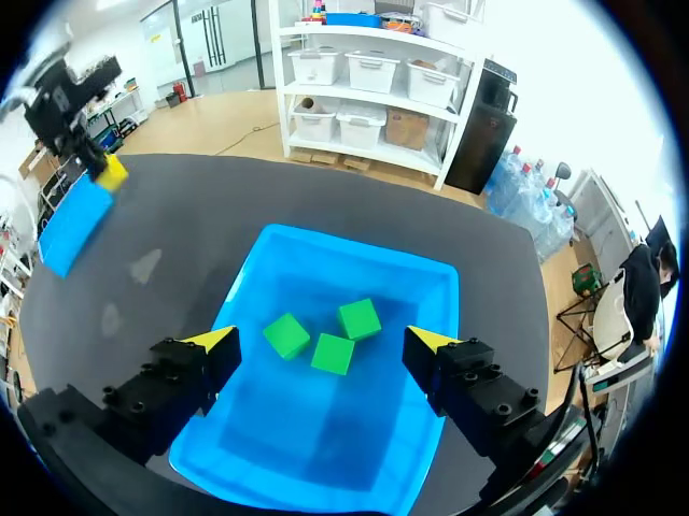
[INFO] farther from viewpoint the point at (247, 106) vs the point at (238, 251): the point at (247, 106)
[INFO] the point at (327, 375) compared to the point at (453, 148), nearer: the point at (327, 375)
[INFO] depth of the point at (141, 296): 8.7 inches
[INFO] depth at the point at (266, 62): 86.5 inches
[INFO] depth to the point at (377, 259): 6.9 inches
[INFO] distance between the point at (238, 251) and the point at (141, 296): 6.2 inches
